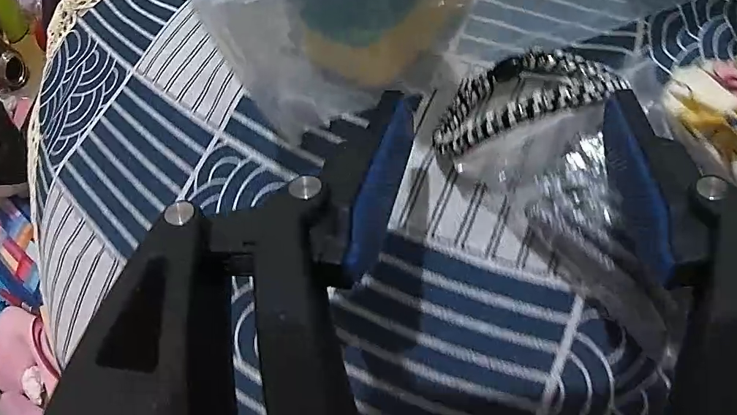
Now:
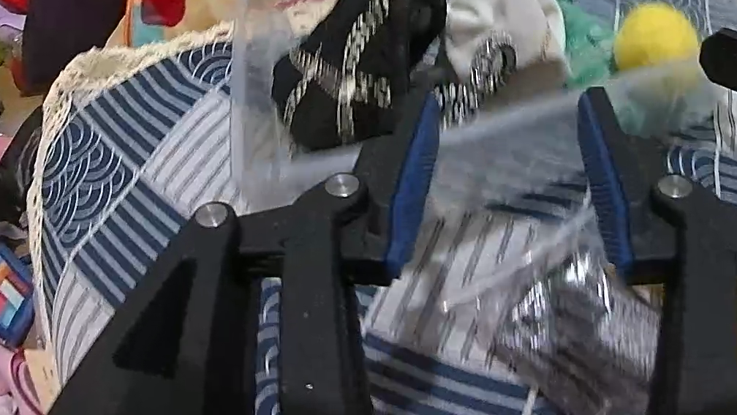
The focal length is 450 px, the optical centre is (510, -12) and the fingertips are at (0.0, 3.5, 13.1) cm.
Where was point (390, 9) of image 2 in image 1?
out of view
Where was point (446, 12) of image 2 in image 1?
out of view
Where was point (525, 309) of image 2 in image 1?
[568, 176]
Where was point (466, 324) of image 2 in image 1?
[496, 204]
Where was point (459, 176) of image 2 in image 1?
[484, 28]
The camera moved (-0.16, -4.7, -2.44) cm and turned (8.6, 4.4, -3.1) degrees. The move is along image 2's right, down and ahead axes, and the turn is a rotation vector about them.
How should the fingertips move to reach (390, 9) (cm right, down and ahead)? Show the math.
Match in image 1: out of view, so can't triangulate
Depth: about 16.4 cm
Right of the camera = (x - centre x) * depth / focal length = (390 - 510) * 16.4 / 450 = -4.4 cm
Down from the camera = (y - centre y) * depth / focal length = (9 - (-12)) * 16.4 / 450 = 0.8 cm
From the fingertips = (right, down, depth) - fingertips = (-4.4, 0.8, 16.4) - (0.0, 3.5, 13.1) = (-4.4, -2.7, 3.3) cm
Would the fingertips close on that exact spot? no
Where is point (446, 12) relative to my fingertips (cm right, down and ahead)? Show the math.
Match in image 1: out of view, so can't triangulate
Depth: about 22.8 cm
Right of the camera = (x - centre x) * depth / focal length = (446 - 510) * 22.8 / 450 = -3.2 cm
Down from the camera = (y - centre y) * depth / focal length = (12 - (-12)) * 22.8 / 450 = 1.2 cm
From the fingertips = (right, down, depth) - fingertips = (-3.2, 1.2, 22.8) - (0.0, 3.5, 13.1) = (-3.2, -2.3, 9.7) cm
Would the fingertips close on that exact spot? no
